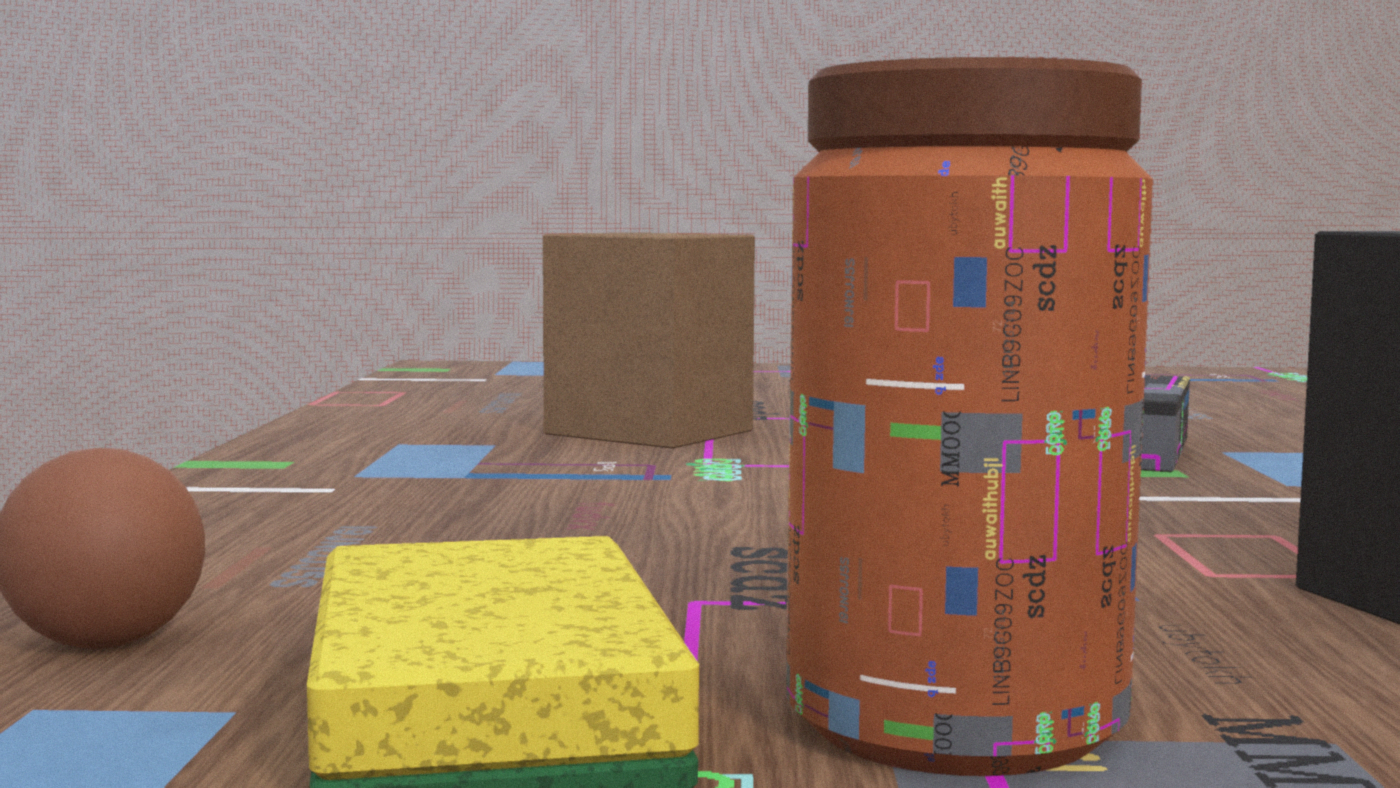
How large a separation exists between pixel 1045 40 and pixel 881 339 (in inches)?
151.94

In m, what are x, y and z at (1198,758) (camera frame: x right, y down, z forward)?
(0.093, 0.068, 0.289)

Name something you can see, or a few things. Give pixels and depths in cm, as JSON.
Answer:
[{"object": "jar", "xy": [967, 410], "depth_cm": 26.6}, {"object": "ball", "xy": [99, 548], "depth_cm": 33.5}]

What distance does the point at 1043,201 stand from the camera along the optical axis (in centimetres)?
26.2

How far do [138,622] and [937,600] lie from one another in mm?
183

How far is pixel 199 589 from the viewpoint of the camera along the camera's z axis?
41.0cm

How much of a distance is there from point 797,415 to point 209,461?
1.262 feet

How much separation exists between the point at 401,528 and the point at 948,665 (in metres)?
0.257

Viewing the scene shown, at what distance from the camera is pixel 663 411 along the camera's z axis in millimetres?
650

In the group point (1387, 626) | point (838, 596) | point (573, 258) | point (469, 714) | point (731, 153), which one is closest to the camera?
point (469, 714)

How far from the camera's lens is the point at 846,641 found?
28.1 centimetres

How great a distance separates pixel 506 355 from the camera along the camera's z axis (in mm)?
3658

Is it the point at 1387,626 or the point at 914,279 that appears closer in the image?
the point at 914,279

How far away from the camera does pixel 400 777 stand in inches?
10.28

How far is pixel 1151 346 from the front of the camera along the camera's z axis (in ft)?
13.506

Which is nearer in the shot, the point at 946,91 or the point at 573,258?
the point at 946,91

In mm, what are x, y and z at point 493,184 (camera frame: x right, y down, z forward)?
(-480, -487, 3602)

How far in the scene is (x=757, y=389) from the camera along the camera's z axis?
85.9cm
